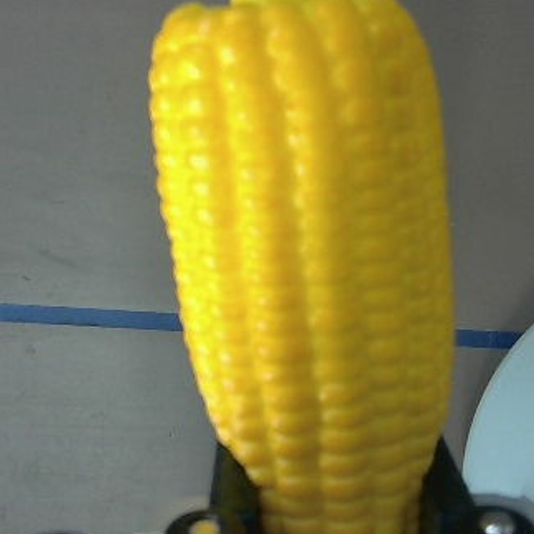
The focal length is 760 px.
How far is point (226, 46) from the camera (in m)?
0.114
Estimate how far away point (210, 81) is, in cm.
11.4
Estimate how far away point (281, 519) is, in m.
0.128
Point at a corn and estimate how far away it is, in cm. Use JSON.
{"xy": [297, 116], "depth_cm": 11.3}
